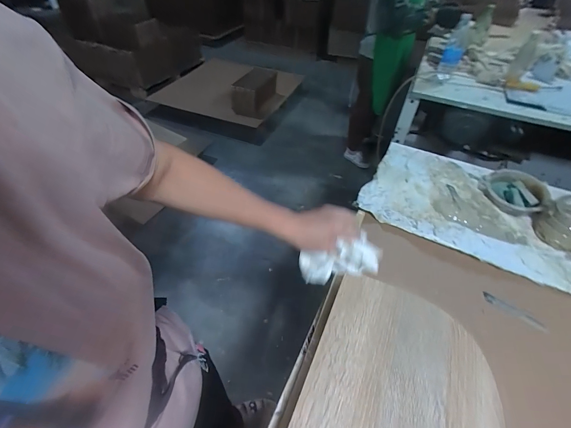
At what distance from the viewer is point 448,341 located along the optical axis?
0.410 meters

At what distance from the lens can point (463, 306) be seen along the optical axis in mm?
496

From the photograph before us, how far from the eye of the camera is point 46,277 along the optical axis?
178mm

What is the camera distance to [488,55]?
1301 millimetres

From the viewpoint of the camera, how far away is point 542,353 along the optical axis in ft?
1.464

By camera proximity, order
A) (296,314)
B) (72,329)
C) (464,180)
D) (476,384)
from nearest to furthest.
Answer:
1. (72,329)
2. (476,384)
3. (464,180)
4. (296,314)

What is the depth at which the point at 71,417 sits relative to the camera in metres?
0.184

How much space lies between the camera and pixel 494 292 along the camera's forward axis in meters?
0.508

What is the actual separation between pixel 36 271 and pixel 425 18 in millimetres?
1632

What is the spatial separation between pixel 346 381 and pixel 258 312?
1097 mm

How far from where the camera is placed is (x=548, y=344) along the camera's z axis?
454 millimetres

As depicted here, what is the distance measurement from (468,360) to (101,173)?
1.632ft

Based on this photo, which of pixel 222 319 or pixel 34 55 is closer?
pixel 34 55

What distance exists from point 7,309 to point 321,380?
1.123ft

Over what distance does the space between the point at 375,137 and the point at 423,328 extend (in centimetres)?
195.4

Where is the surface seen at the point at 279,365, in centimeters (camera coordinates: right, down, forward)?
(-2.4, 64.0, 121.5)

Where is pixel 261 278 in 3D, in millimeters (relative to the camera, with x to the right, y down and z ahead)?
(-127, 345, 1546)

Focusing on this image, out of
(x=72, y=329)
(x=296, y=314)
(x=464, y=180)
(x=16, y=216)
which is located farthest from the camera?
(x=296, y=314)

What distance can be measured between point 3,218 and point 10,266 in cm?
2.7

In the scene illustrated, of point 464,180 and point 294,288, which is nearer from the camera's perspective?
point 464,180

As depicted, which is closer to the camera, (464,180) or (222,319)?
(464,180)

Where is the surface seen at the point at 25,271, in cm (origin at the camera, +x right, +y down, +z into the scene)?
(-15.1, 3.3, 16.7)

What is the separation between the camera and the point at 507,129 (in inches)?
43.18
